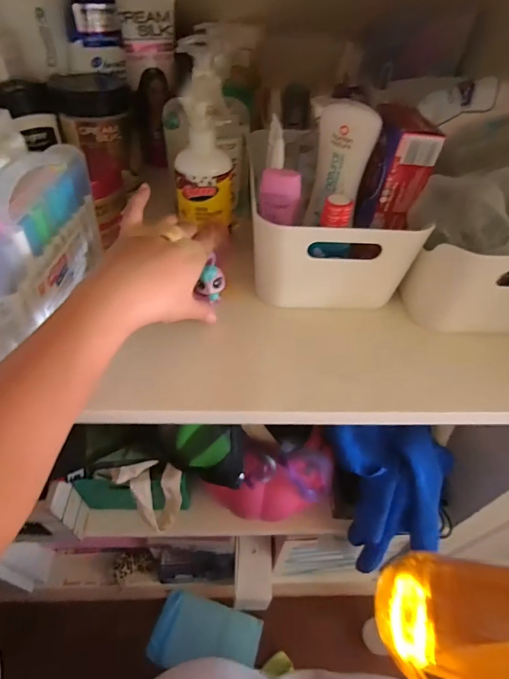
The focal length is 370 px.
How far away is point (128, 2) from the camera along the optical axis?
1.562ft

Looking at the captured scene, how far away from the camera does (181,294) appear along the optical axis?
29.8cm

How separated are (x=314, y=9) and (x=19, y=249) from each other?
2.280 ft

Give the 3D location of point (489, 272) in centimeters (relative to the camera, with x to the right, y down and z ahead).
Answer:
(20.4, -5.8, 32.1)

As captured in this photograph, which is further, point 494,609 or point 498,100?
point 498,100

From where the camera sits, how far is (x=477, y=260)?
12.39 inches

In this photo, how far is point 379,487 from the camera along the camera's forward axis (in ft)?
1.51

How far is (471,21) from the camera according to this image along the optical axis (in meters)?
0.53

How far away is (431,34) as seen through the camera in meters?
0.57

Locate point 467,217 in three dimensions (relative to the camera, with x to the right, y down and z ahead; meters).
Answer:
(0.188, -0.108, 0.327)

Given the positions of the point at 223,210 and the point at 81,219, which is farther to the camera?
the point at 223,210

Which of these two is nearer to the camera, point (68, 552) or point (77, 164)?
point (77, 164)

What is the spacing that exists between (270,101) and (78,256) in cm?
38.0

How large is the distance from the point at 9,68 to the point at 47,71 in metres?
0.07

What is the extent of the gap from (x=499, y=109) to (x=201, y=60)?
30.2cm

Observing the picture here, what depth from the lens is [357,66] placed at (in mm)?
554

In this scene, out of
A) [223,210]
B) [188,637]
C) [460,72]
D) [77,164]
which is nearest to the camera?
[77,164]

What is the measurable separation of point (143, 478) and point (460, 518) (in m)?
0.46

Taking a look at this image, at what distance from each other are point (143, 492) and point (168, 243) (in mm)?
344

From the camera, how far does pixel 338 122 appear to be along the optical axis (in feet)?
1.11

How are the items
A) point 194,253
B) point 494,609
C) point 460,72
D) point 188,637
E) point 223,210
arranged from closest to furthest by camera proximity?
point 494,609 < point 194,253 < point 223,210 < point 460,72 < point 188,637

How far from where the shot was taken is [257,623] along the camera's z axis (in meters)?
0.82

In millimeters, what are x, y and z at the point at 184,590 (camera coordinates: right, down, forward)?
(-167, 600, 883)
